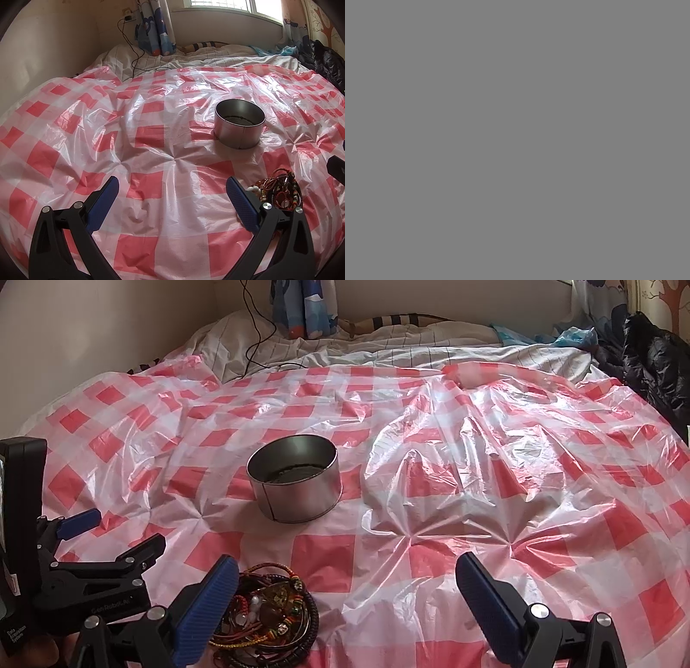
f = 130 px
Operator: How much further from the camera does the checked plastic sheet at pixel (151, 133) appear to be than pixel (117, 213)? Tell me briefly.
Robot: About 11.2 cm.
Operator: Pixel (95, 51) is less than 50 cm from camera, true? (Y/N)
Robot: N
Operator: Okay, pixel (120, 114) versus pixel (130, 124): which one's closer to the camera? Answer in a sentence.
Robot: Pixel (130, 124) is nearer.
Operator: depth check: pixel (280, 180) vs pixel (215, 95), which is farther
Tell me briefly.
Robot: Looks like pixel (215, 95).
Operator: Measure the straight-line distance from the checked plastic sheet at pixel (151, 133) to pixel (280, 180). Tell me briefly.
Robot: Around 23.6 cm.
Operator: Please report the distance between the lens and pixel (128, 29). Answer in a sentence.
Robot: I'd say 74.0 cm.
